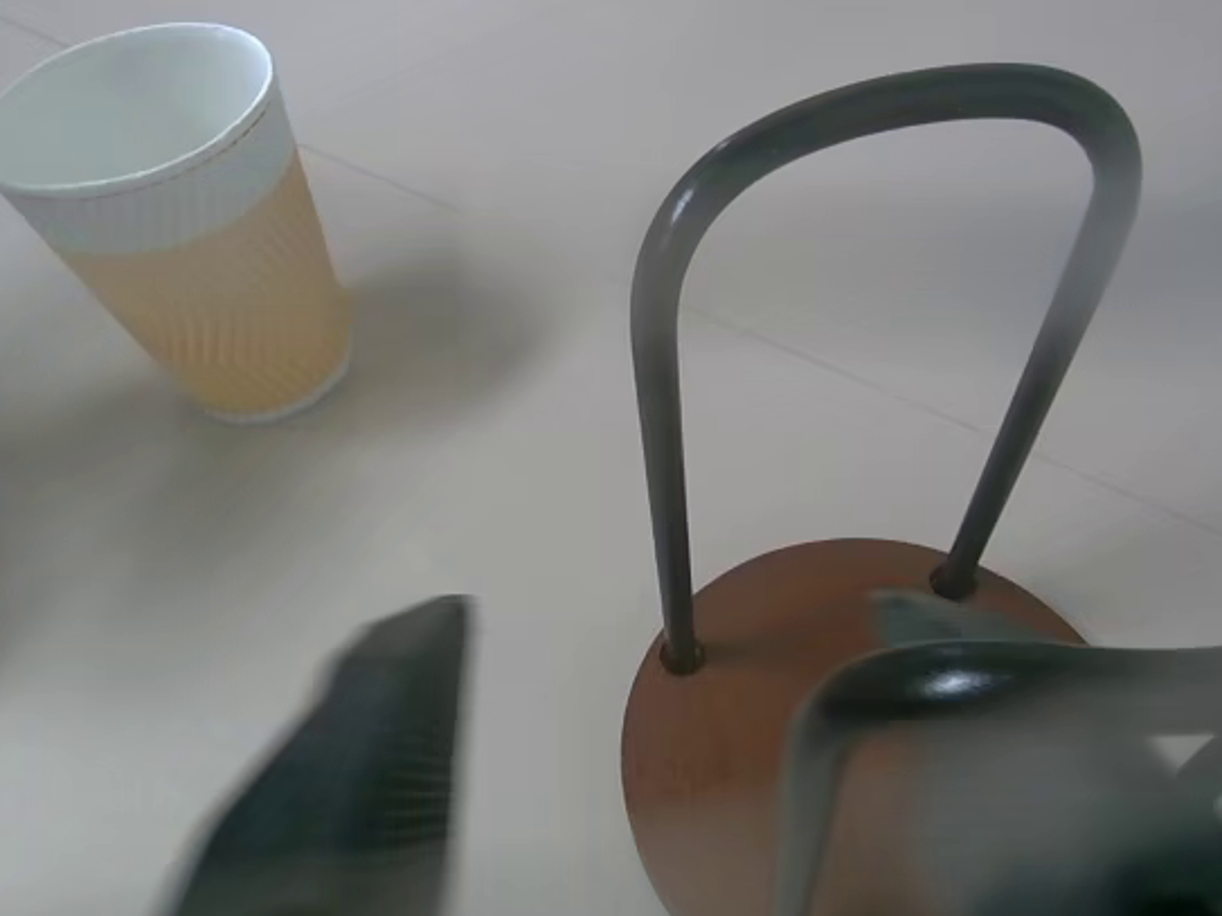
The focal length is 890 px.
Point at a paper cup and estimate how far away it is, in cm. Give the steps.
Location: (223, 282)
Endpoints: (101, 302), (289, 127)
Apparent span = sqrt((289 - 101)**2 + (302 - 127)**2) = 257 px
Actual span ~ 6.8 cm
Depth = focal length * actual span / apparent span = 890 * 6.8 / 257 = 23.5 cm
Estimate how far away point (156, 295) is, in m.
0.233
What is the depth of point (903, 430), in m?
0.245
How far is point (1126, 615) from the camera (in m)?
0.208
